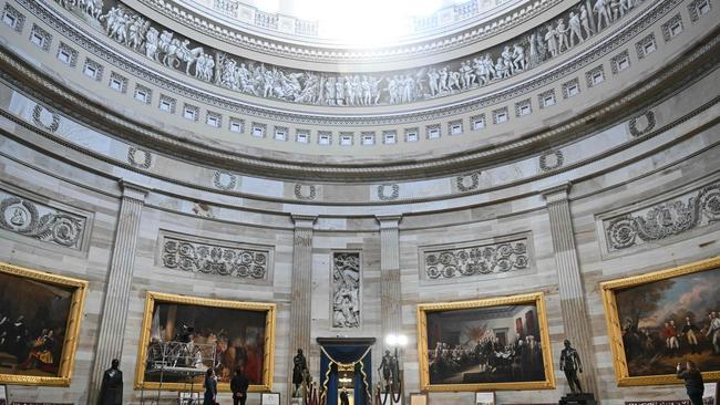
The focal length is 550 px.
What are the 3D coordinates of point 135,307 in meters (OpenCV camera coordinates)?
(-7.52, 3.51, 18.31)

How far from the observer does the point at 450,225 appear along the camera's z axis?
2138 centimetres

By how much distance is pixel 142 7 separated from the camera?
2155cm

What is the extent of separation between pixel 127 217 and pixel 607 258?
633 inches

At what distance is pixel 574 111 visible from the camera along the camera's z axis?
1950cm

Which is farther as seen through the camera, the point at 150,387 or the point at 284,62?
the point at 284,62

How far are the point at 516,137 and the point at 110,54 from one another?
15.3m

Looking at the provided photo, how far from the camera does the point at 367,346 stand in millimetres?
20422

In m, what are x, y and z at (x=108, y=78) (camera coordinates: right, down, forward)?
(-9.12, -4.51, 19.77)

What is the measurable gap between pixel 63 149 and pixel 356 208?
10.8 metres

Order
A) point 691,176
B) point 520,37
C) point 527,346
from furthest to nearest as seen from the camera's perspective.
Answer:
point 520,37
point 527,346
point 691,176

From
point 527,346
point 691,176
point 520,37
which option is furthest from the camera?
point 520,37

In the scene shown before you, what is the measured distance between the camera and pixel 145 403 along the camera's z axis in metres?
17.5

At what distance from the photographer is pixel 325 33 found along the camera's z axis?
26094mm

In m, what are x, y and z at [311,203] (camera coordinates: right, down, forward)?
(-1.97, 0.02, 22.34)

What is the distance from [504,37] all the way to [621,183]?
8.43m

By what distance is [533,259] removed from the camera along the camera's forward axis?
765 inches

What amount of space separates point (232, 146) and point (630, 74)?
14793 millimetres

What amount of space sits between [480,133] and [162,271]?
13335 mm

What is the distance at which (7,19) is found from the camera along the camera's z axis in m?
16.8

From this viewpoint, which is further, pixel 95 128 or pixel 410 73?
pixel 410 73

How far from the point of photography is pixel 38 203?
16.7 metres

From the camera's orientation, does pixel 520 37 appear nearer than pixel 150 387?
No
